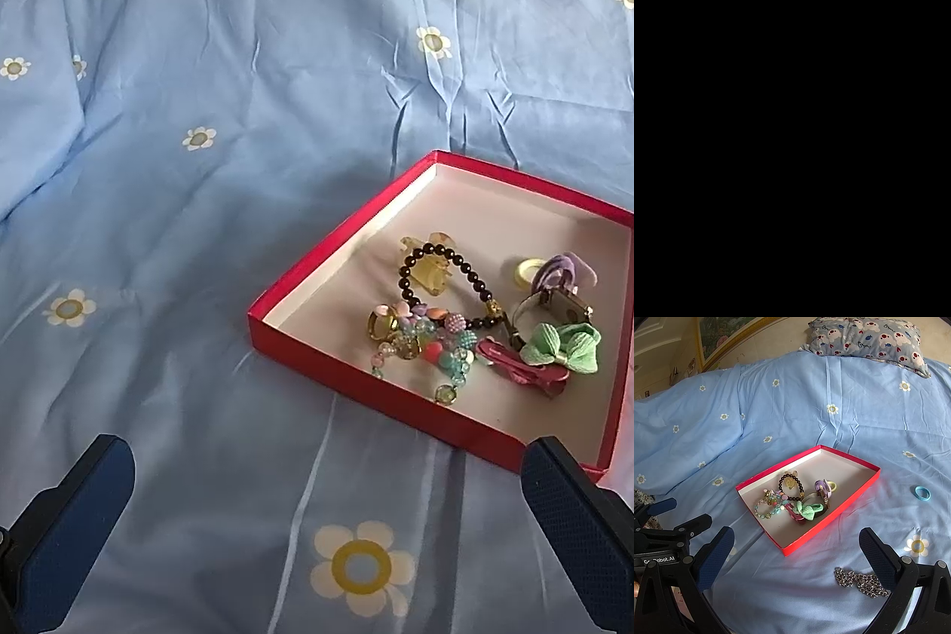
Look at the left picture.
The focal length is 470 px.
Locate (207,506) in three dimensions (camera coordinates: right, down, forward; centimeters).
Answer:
(-5.6, 9.6, 21.9)

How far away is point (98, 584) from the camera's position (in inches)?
7.95

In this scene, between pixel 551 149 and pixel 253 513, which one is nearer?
pixel 253 513

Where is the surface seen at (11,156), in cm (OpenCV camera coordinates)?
(-42.9, -22.1, 52.0)

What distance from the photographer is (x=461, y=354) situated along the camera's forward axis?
10.18 inches

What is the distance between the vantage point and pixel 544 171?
425 mm

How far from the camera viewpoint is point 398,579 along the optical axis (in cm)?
17.8

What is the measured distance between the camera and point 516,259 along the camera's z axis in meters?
0.342

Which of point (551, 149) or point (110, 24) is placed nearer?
point (551, 149)

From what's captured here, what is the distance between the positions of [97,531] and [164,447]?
0.182 meters

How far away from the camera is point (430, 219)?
387 mm

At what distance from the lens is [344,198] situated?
0.448 metres

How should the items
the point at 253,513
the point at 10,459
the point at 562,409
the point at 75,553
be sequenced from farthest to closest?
the point at 10,459 > the point at 562,409 > the point at 253,513 > the point at 75,553

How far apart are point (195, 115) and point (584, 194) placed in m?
0.502

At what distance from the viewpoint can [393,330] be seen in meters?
0.276

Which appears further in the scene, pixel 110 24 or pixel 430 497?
pixel 110 24

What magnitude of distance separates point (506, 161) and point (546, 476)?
17.40 inches

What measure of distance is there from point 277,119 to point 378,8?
0.200m

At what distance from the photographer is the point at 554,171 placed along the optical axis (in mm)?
426

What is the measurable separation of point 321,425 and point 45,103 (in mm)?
660

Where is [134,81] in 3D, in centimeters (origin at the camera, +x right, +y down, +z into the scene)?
(-28.3, -35.9, 60.7)

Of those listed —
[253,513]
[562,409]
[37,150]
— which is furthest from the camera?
[37,150]

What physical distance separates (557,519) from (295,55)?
60.3 cm
